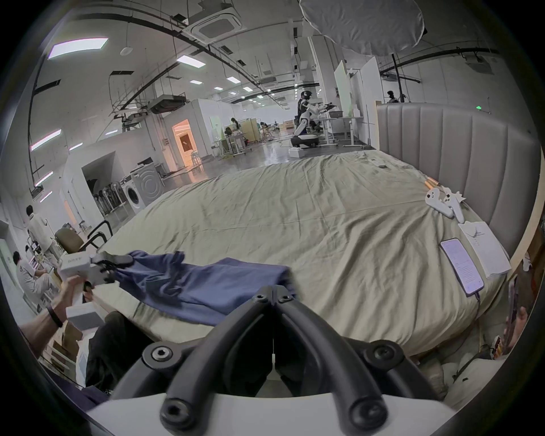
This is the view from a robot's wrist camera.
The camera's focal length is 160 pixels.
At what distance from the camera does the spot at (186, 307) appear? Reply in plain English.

The depth of the spot at (186, 307) is 0.9 ft.

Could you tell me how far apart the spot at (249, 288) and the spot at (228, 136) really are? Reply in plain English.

The spot at (249, 288) and the spot at (228, 136) sit about 22.4 ft from each other.

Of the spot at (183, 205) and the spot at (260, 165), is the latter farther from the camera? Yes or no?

Yes.

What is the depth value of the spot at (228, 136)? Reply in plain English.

From the lens, the spot at (228, 136) is about 19.4 ft away.

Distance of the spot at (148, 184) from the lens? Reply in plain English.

From where the picture was taken, the spot at (148, 184) is about 7.3 ft away.

